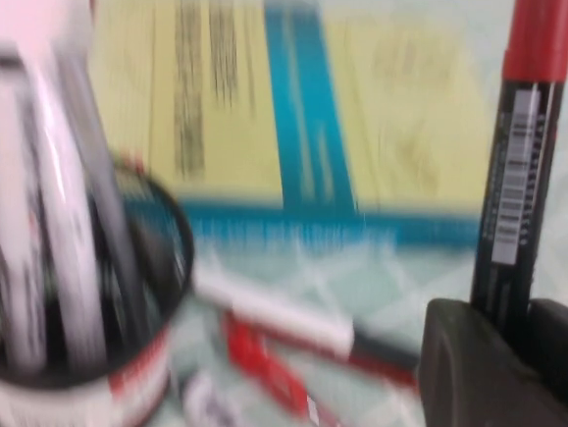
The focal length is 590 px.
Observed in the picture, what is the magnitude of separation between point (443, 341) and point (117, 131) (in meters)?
0.267

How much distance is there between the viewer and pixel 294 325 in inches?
12.05

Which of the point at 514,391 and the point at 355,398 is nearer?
the point at 514,391

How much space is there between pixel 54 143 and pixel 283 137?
0.595 ft

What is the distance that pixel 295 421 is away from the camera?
286 millimetres

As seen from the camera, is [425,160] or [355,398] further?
[425,160]

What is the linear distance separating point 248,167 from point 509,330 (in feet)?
0.787

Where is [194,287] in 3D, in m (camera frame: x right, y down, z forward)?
(-0.047, 0.039, 0.311)

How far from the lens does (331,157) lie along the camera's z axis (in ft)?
1.162

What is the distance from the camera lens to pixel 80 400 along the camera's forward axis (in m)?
0.206

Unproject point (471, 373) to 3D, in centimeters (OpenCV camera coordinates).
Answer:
(2.7, 2.3, 8.7)

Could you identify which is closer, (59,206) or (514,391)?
(514,391)

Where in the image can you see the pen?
(526, 135)

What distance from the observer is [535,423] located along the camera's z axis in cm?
7.4

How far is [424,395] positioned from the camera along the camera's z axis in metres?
0.115

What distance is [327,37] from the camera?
1.367 ft

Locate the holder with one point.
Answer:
[67,371]

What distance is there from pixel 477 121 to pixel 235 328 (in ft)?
0.719

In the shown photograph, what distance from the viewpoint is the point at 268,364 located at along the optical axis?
295mm
